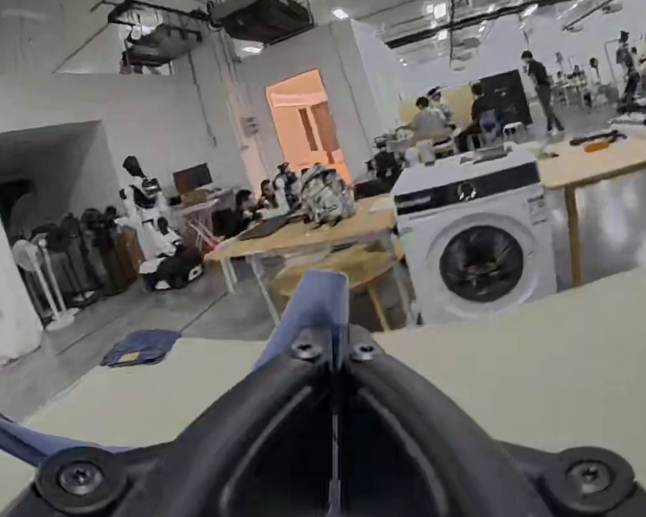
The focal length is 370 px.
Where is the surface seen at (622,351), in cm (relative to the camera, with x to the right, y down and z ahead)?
(60.0, 23.3, 58.3)

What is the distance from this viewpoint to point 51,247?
3.918 m

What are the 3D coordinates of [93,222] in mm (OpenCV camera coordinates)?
(-3185, -342, 4455)

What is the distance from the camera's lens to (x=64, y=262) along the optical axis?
13.913 feet

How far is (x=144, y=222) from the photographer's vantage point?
386.0cm

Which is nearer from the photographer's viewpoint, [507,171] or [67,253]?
[507,171]

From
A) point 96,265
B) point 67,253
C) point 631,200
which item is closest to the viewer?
point 631,200

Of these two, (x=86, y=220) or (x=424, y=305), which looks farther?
(x=86, y=220)

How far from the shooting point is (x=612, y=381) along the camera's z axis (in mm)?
537

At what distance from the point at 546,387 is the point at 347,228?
43.58 inches

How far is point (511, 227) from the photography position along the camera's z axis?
128.7cm

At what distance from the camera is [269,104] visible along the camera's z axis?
6.345m

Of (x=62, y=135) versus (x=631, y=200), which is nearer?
(x=631, y=200)

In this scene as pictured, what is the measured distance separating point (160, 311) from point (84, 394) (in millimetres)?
2632

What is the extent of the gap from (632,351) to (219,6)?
5.912 m

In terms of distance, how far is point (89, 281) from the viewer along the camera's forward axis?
481.0 centimetres

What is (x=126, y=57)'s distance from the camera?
4865 mm

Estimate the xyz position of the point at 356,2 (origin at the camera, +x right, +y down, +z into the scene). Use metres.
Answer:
(0.856, -6.490, 7.733)

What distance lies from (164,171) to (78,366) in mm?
3638

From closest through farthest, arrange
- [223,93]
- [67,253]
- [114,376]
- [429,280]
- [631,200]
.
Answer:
[114,376] < [429,280] < [631,200] < [67,253] < [223,93]

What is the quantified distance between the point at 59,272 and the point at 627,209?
6.628m

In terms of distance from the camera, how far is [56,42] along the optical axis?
16.518 feet

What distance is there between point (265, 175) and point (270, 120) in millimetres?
1057
